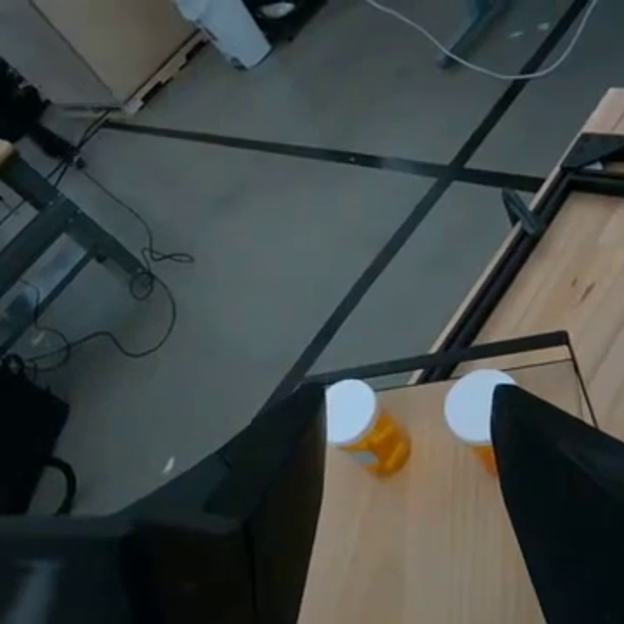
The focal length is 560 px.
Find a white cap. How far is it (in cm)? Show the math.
Position in the image: (468, 406)
Edge pixels: (460, 437), (490, 369)
Apparent size = √((490 − 460)² + (437 − 369)²) = 74 px
True size ≈ 4.3 cm
Depth = focal length × true size / apparent size = 560 × 4.3 / 74 = 32.5 cm
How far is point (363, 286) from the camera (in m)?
2.03
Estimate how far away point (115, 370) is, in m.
2.41
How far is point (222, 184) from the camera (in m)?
3.01
